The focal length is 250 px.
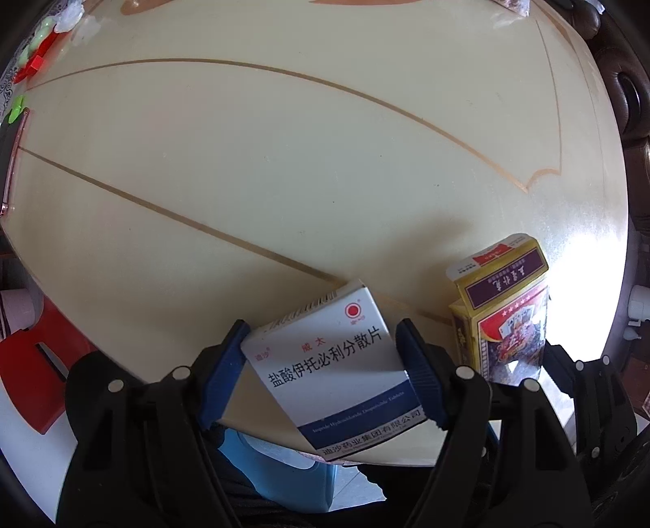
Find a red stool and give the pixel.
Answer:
(36,366)

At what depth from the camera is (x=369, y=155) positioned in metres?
0.109

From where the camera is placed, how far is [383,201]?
110 millimetres

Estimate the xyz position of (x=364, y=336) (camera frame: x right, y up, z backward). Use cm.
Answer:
(1.6, -3.1, -9.8)

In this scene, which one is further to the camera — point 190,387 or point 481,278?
point 481,278

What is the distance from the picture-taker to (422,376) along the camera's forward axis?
0.271 ft

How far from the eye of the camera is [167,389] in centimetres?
6.3

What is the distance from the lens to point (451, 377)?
0.236 feet

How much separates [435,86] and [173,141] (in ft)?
0.484

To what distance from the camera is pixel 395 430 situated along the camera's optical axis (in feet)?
0.301

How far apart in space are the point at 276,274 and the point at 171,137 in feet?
0.313

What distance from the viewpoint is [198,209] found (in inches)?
4.26

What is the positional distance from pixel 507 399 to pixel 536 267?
60mm

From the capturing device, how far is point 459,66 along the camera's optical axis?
0.344ft

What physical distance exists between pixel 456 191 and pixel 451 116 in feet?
0.145

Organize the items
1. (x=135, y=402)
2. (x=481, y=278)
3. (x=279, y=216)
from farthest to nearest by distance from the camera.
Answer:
(x=279, y=216), (x=481, y=278), (x=135, y=402)

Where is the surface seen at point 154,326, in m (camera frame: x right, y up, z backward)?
(-0.095, -0.036, -0.112)

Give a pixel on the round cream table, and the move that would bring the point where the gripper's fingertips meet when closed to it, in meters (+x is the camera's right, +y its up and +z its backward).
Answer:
[284, 162], offset (-0.019, 0.080, 0.023)

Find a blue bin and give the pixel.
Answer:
(284, 474)
